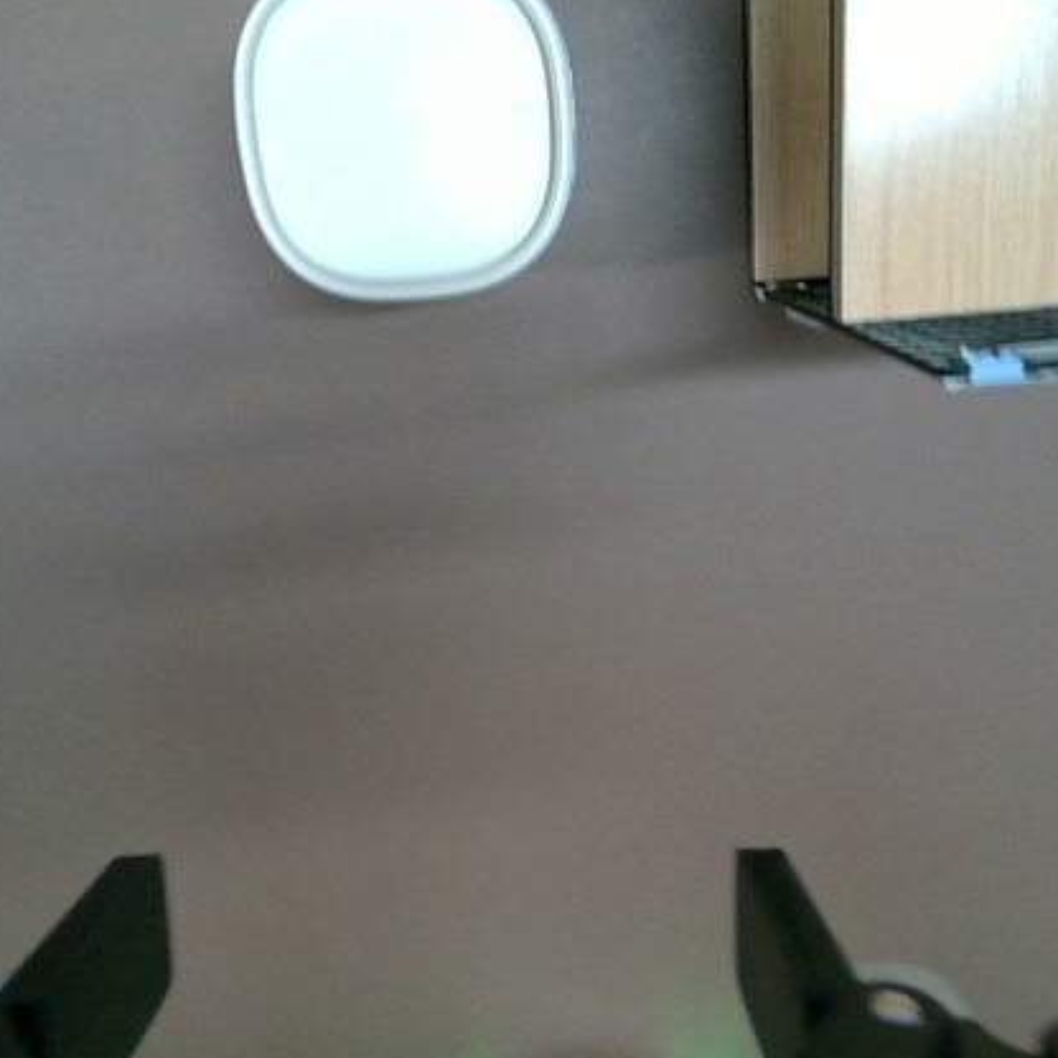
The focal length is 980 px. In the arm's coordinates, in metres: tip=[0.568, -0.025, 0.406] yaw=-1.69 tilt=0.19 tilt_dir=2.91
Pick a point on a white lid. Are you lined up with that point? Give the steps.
White lid: at (400, 72)
Going straight down, the gripper lands at: (522, 374)
Gap right in the image ≈ -0.041 m
Gap up in the image ≈ 0.142 m
Image right, in the arm's axes = (cos(yaw), sin(yaw)) = (cos(-1.69), sin(-1.69)) = (-0.119, -0.993)
Image up, in the arm's axes = (-sin(yaw), cos(yaw)) = (0.993, -0.119)
Move = gap right × image right + gap up × image up = -0.041 × (-0.119, -0.993) + 0.142 × (0.993, -0.119) = (0.146, 0.024) m
Target = tip + move = (0.568, -0.025) + (0.146, 0.024) = (0.714, -0.001) m
Distance to move = √(0.146² + 0.024²) = 0.148 m
Lined up (within 0.02 m)? 0.148 ≥ 0.02, so no
